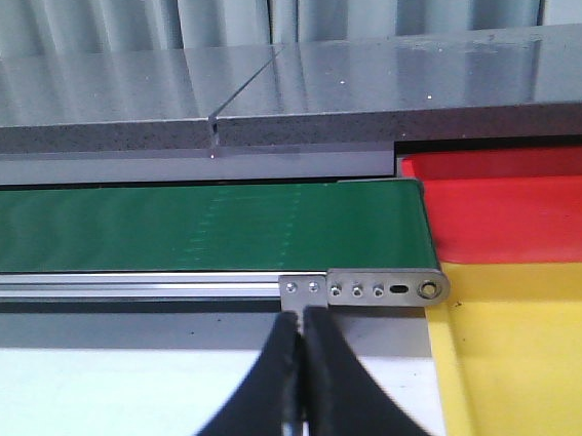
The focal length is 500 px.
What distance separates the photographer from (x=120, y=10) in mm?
1219

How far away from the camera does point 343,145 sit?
62.7 centimetres

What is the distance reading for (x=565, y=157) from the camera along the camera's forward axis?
1.939 feet

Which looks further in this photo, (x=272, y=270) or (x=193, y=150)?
(x=193, y=150)

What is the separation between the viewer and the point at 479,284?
0.405 m

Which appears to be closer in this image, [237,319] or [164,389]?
[164,389]

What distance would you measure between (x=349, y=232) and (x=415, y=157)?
264 millimetres

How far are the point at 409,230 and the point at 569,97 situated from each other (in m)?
0.325

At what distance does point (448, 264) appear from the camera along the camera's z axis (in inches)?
16.06

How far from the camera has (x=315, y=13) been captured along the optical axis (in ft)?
3.764

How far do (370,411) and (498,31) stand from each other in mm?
1174

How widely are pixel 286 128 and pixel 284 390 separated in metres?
0.549

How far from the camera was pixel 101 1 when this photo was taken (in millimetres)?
1203

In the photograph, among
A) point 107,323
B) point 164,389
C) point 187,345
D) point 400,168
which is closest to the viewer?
point 164,389

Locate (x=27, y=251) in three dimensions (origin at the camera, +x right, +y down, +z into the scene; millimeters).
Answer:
(-211, 27, 411)

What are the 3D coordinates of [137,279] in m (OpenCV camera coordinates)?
(-0.110, 0.044, 0.365)

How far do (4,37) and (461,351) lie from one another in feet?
4.468

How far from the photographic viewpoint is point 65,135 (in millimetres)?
658

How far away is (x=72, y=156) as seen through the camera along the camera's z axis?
2.243 feet

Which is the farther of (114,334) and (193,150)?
(193,150)

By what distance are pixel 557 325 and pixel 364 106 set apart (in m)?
0.340

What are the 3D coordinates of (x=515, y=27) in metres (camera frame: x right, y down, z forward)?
(0.503, -0.427, 1.128)

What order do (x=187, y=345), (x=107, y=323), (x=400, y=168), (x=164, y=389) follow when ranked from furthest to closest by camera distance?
(x=400, y=168)
(x=107, y=323)
(x=187, y=345)
(x=164, y=389)
